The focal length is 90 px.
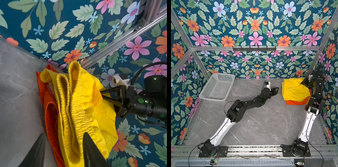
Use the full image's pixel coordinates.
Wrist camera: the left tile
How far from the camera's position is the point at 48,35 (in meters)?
0.283

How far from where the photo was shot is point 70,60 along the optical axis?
0.460m

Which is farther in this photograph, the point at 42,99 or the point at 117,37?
the point at 117,37

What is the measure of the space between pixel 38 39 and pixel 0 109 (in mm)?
228

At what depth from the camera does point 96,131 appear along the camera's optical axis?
19.7 cm

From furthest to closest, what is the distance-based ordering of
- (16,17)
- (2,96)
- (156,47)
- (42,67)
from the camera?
(156,47) → (42,67) → (16,17) → (2,96)

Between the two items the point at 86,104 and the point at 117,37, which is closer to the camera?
the point at 86,104

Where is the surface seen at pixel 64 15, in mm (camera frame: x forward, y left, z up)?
(262, 54, 182)

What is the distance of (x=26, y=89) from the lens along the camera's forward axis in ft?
0.625

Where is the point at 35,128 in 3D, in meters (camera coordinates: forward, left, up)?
(0.168, 0.095, -0.084)

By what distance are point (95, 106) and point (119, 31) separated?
35.2cm

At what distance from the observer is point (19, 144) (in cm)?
12.9

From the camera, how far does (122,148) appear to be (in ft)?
1.456

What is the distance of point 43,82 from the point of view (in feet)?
0.794

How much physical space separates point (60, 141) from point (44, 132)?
0.182 feet

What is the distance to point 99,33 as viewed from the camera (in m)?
0.399

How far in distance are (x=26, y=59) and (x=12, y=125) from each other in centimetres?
16.6

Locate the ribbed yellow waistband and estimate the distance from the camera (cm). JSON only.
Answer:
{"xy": [75, 110], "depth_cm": 17.6}
